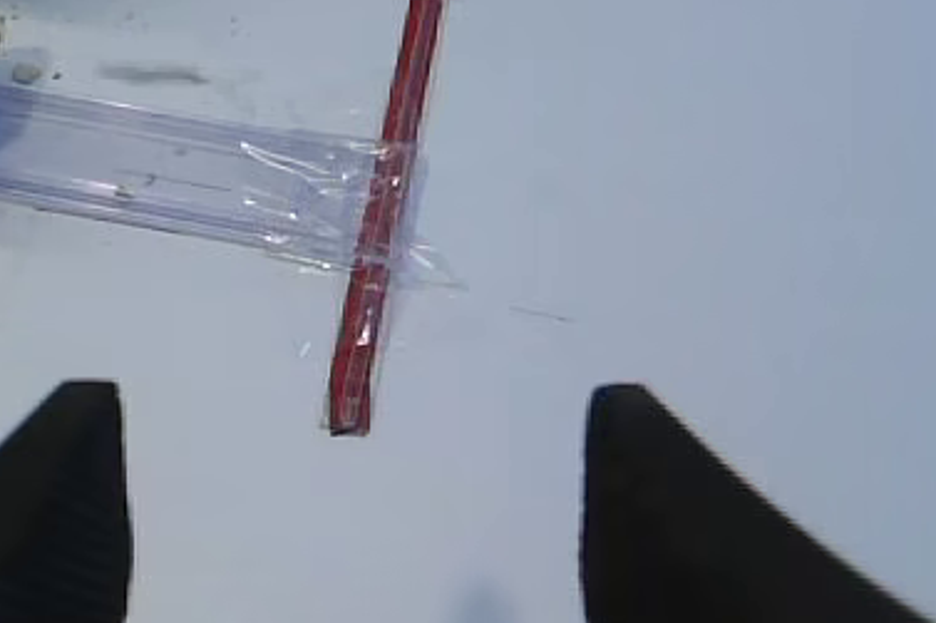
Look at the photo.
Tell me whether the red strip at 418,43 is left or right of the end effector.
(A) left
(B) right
(B)
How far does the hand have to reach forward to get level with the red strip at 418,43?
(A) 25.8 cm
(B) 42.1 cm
(A)
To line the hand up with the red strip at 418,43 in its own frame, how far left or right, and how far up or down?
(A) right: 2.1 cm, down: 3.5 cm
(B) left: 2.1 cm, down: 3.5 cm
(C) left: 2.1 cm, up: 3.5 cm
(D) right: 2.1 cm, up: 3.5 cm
(A)
